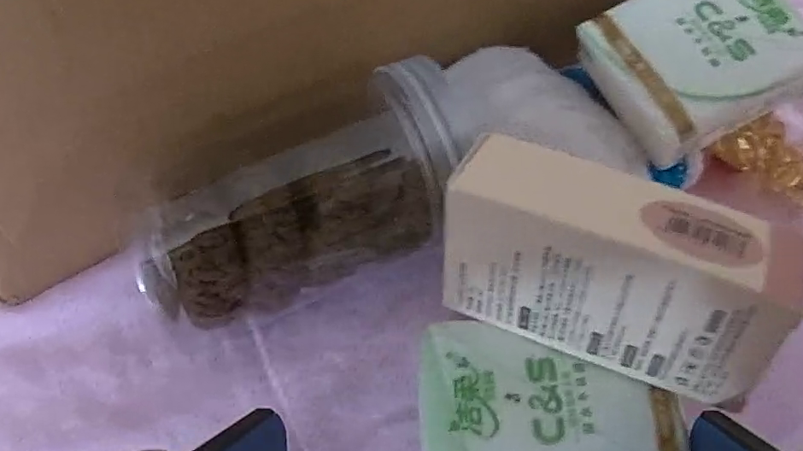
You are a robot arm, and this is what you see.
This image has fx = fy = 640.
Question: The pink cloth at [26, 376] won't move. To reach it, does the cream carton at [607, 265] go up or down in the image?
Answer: down

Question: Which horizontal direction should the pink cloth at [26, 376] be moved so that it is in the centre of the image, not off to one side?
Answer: right

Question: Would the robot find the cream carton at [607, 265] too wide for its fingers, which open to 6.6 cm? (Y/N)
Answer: N

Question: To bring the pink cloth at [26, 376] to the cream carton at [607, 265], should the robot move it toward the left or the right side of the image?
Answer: right

